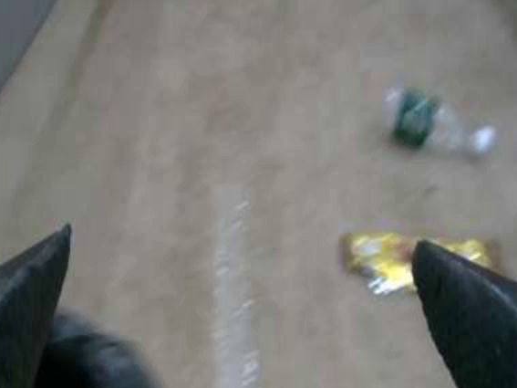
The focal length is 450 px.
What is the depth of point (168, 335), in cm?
58.2
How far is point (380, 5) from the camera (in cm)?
108.9
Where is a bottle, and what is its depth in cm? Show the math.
Location: (421, 120)
Edge pixels: (384, 108), (492, 145)
Size in the image = √((492 − 384)² + (145 − 108)²) = 114 px
Actual size ≈ 19.1 cm
Depth = focal length × actual size / size in the image = 450 × 19.1 / 114 = 75.4 cm
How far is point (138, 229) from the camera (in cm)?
69.5
